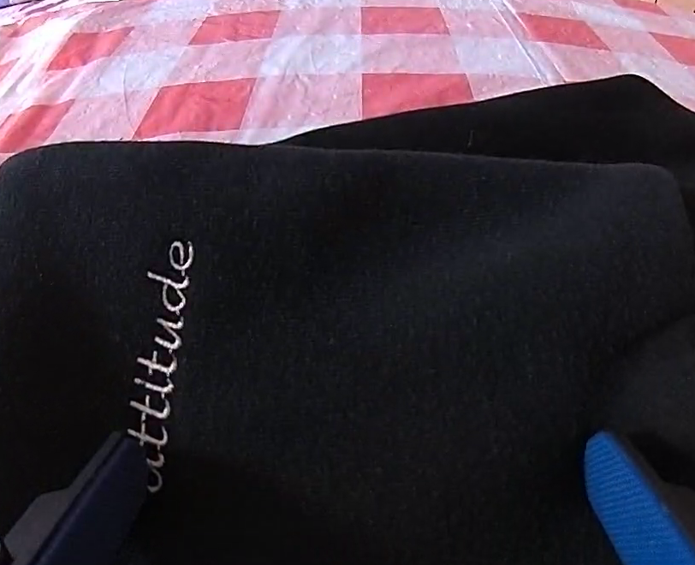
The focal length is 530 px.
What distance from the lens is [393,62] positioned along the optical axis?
29.1cm

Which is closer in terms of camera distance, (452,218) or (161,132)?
(452,218)

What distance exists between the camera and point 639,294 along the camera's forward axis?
119 millimetres

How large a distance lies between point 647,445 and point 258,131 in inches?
8.33

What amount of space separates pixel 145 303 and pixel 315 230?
4.7 centimetres

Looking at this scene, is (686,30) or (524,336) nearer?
(524,336)

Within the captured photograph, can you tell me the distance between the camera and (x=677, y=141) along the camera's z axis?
0.199 m

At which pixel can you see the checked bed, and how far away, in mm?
(215, 52), 312 mm

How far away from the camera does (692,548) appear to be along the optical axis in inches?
2.40

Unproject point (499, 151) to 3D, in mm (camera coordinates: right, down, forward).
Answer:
(58, -50, 192)

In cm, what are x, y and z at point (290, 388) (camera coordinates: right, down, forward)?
(-1.3, 2.4, 11.6)

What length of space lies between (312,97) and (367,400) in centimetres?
19.6

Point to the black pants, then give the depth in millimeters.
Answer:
(420, 326), 121 millimeters

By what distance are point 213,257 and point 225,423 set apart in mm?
43

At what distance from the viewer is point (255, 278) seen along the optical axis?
0.426ft

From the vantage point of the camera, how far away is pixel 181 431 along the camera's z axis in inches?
4.39

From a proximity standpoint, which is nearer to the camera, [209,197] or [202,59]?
[209,197]

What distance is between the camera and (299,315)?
0.126m

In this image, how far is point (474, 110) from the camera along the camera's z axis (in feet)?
0.657
